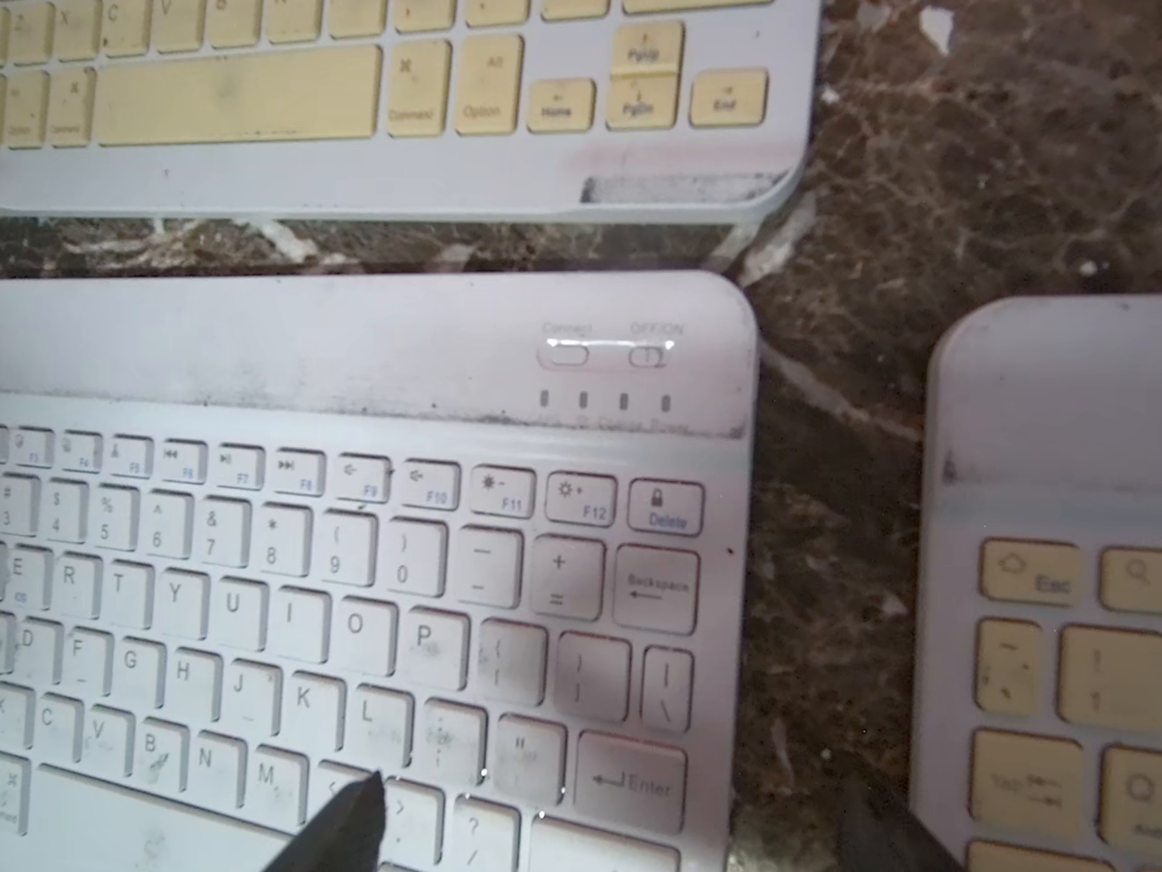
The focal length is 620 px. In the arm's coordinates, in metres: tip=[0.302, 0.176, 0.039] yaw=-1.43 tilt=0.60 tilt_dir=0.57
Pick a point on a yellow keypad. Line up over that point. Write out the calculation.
Yellow keypad: at (1025, 769)
Going straight down, the gripper lands at: (647, 746)
Offset right in the image ≈ 0.063 m
Offset up in the image ≈ 0.003 m
Image right, in the arm's axes = (cos(yaw), sin(yaw)) = (cos(-1.43), sin(-1.43)) = (0.140, -0.990)
Image up, in the arm's axes = (-sin(yaw), cos(yaw)) = (0.990, 0.140)
Move = offset right × image right + offset up × image up = 0.063 × (0.140, -0.990) + 0.003 × (0.990, 0.140) = (0.012, -0.062) m
Goal = tip + move = (0.302, 0.176) + (0.012, -0.062) = (0.314, 0.114) m
Distance to move = √(0.012² + (-0.062)²) = 0.063 m
Lined up to begin with (within 0.02 m)? 0.063 ≥ 0.02, so no
